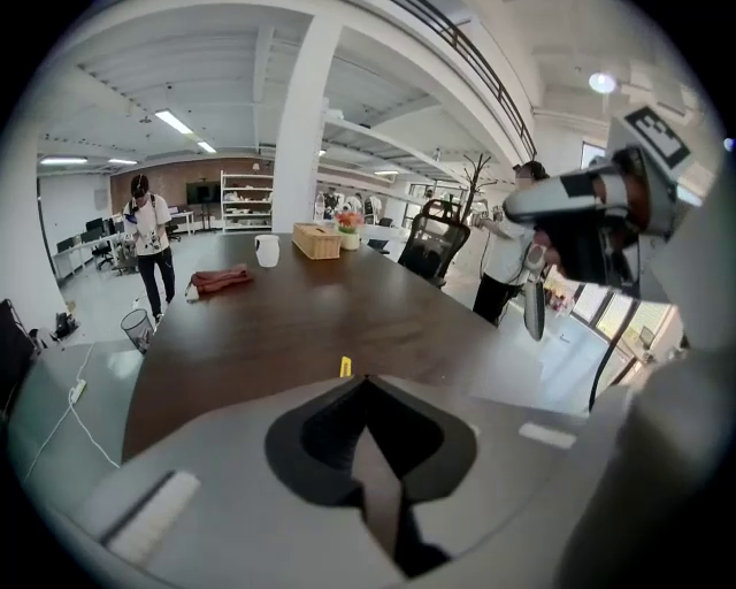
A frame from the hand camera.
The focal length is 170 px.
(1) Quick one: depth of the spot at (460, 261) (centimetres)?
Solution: 463.7
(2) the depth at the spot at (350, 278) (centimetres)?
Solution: 53.7
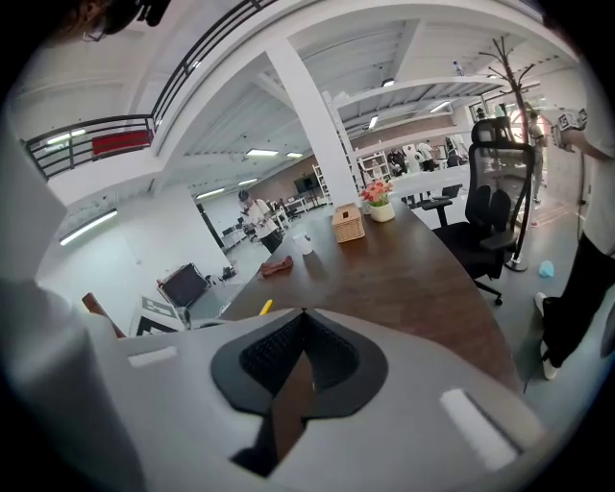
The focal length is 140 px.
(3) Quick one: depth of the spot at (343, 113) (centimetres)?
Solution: 103.6
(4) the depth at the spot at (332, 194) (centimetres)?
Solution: 111.1
